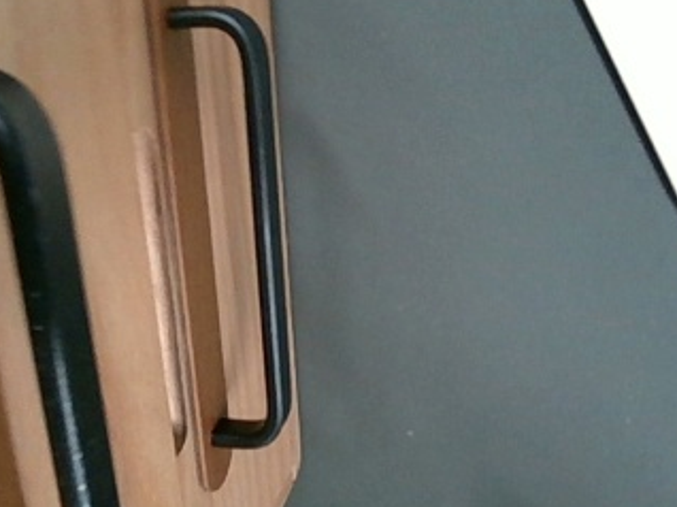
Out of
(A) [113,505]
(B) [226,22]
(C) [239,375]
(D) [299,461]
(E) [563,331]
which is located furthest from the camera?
(D) [299,461]

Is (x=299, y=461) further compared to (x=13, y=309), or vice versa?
(x=299, y=461)

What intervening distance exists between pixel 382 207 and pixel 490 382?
11.0 cm

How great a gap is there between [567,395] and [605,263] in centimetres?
7.5

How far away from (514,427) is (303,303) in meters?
0.131

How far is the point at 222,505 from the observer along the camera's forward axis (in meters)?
0.346

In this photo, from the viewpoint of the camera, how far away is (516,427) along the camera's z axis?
446 mm

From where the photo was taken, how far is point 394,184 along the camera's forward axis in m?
0.417

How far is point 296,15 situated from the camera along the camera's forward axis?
15.80 inches

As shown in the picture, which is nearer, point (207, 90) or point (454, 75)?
point (207, 90)

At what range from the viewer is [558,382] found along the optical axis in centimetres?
43.2

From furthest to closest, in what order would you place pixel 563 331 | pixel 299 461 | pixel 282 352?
1. pixel 299 461
2. pixel 563 331
3. pixel 282 352

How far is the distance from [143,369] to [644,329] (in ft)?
0.852

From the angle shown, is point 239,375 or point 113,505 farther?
point 239,375

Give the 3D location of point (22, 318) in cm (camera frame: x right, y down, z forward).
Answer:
(-7.3, 1.5, 18.4)

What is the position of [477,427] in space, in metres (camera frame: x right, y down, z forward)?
(0.075, 0.095, 0.451)

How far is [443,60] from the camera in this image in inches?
15.44

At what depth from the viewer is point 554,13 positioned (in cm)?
37.6

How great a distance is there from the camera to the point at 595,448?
0.439 meters

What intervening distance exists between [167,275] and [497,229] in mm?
192

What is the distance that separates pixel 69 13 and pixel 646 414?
344 mm

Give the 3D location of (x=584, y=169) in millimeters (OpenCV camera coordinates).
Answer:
(114, -39, 394)

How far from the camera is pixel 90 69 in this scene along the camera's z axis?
8.84 inches
